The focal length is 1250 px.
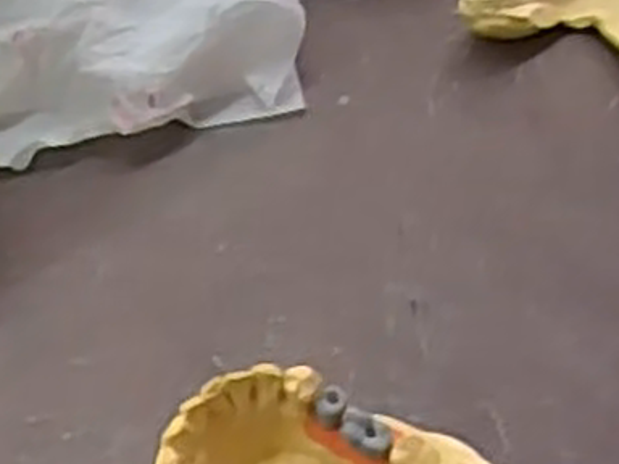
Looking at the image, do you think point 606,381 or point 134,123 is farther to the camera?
point 134,123

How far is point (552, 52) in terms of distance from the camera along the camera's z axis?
386mm

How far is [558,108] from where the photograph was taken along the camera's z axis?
0.369 metres

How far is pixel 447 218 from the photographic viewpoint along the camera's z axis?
1.113ft

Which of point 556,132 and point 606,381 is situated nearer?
point 606,381

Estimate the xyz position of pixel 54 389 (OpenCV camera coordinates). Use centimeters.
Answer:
(-6.1, 3.8, 29.7)

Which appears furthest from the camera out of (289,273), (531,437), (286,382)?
(289,273)

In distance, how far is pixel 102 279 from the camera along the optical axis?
1.047 feet

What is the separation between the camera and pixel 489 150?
0.356m

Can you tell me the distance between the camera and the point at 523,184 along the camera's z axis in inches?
13.70

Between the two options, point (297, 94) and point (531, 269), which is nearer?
point (531, 269)

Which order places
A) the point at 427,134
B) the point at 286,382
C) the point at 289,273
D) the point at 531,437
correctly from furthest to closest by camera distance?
the point at 427,134 → the point at 289,273 → the point at 531,437 → the point at 286,382

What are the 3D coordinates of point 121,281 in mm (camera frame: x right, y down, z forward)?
(-48, 13, 319)

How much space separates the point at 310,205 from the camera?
341 millimetres

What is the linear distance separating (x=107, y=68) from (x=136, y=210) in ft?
0.138

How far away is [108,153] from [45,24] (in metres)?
0.040

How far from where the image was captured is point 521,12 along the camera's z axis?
377mm

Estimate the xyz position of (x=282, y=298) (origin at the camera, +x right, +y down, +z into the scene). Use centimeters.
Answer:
(-0.7, 1.7, 31.9)

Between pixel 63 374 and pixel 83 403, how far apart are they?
1.0cm

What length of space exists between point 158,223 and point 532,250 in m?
0.099

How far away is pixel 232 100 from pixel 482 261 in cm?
8.7

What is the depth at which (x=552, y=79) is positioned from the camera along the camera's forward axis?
37.7 centimetres
